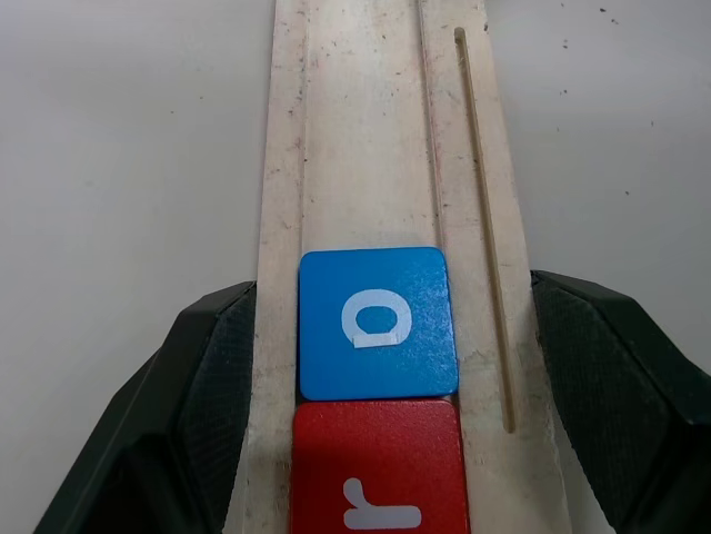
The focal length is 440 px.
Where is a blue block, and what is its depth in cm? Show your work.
Position in the image: (376, 333)
Endpoints: (299, 327), (451, 320)
Size in pixels = √((451 - 299)² + (327 - 320)²) = 152 px
Real size ≈ 3.1 cm
Depth = focal length · real size / size in pixels = 440 · 3.1 / 152 = 9.0 cm
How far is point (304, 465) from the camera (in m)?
0.08
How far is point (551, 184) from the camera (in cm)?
10.8
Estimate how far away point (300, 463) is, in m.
0.08
